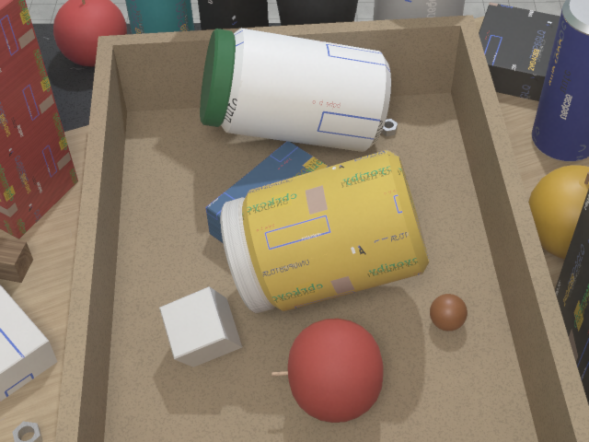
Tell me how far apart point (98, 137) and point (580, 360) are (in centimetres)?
36.2

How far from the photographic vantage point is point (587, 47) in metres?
0.659

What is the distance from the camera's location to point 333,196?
1.906 feet

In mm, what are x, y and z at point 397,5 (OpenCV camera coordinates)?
(83, -174, 760)

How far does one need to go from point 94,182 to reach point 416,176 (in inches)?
9.95

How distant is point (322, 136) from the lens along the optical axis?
2.294ft

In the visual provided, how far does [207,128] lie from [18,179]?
168 millimetres

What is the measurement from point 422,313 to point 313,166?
139 millimetres

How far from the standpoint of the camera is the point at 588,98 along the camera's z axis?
2.273 ft

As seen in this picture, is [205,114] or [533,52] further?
[533,52]

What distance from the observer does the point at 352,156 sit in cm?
75.6

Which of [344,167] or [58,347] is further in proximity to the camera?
[58,347]

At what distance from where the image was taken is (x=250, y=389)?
0.622m

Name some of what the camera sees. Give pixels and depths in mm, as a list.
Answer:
- cube [200,327]: 602 mm
- ball [448,312]: 630 mm

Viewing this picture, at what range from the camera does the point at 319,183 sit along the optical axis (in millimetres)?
591

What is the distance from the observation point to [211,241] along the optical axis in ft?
2.304

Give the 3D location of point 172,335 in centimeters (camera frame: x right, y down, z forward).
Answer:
(-7.9, 7.4, 60.5)

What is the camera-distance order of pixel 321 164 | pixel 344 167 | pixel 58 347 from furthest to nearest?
pixel 321 164
pixel 58 347
pixel 344 167
